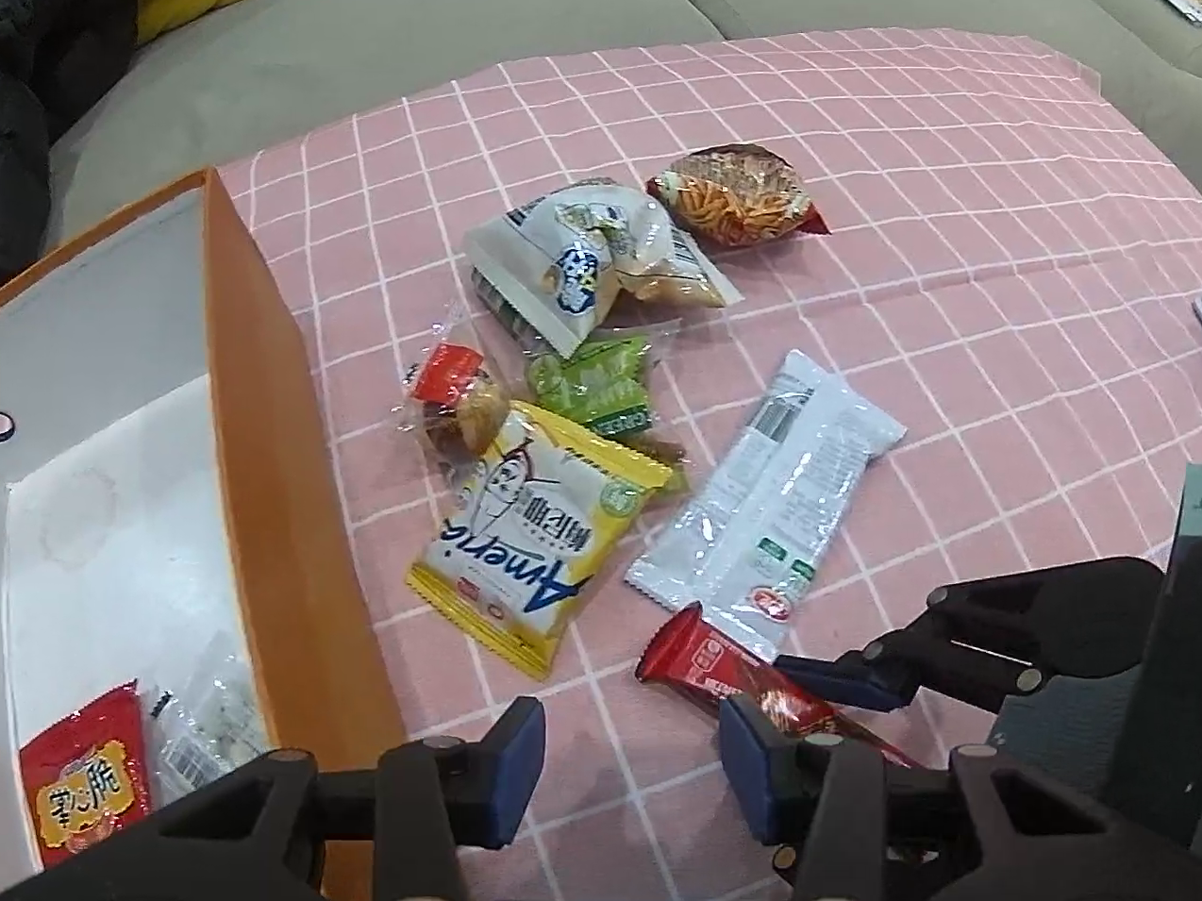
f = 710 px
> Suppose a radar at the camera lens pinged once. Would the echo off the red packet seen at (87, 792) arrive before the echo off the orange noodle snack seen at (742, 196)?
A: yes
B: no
A
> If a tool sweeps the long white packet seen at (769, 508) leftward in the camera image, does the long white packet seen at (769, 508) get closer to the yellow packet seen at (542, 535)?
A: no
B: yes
B
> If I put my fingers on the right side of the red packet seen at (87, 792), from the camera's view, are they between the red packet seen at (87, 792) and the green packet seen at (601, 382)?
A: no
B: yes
B
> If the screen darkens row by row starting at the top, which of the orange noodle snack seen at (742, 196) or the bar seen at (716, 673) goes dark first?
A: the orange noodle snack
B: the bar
A
